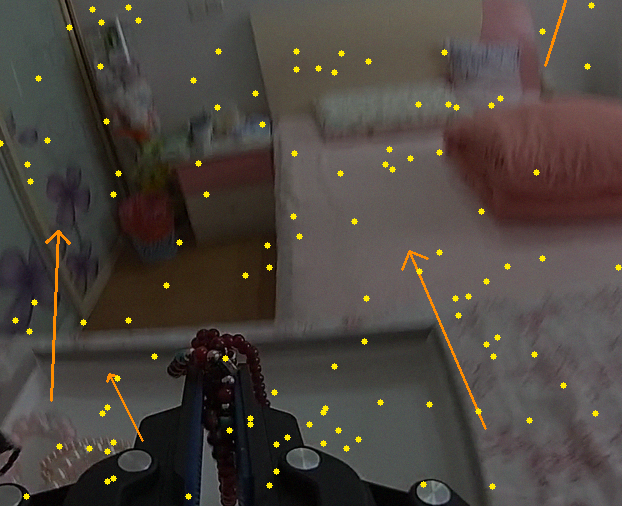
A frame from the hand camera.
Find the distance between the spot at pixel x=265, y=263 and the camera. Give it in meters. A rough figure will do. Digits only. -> 1.8
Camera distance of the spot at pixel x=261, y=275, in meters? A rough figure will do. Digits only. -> 1.8
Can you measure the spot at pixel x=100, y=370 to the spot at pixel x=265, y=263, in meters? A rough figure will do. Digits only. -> 1.5
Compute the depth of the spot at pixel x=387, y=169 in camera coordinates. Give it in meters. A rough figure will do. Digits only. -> 1.4
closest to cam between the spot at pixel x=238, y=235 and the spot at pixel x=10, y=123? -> spot at pixel x=10, y=123
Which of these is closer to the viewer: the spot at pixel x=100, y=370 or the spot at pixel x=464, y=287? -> spot at pixel x=100, y=370
